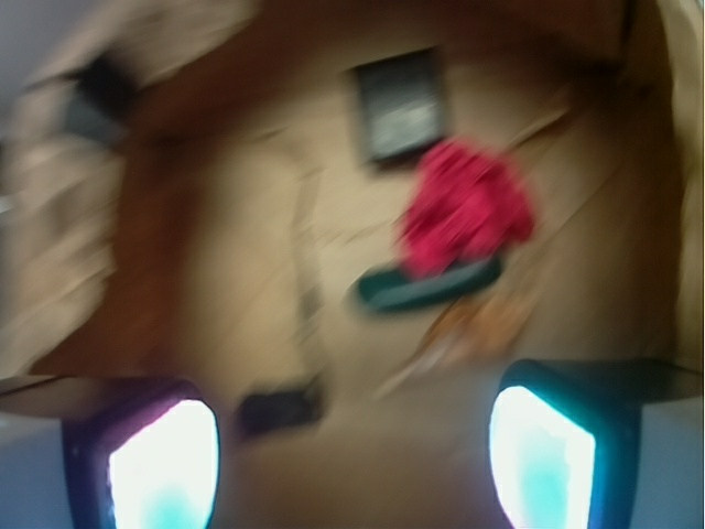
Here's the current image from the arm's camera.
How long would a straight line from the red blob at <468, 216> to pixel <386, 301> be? roughly 2.1 inches
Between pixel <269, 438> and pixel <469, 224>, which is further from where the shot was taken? pixel <269, 438>
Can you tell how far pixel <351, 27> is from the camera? roughly 7.0 inches
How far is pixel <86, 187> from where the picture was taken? roughly 5.4 inches
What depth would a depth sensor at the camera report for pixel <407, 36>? roughly 6.9 inches
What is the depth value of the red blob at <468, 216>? roughly 6.1 inches
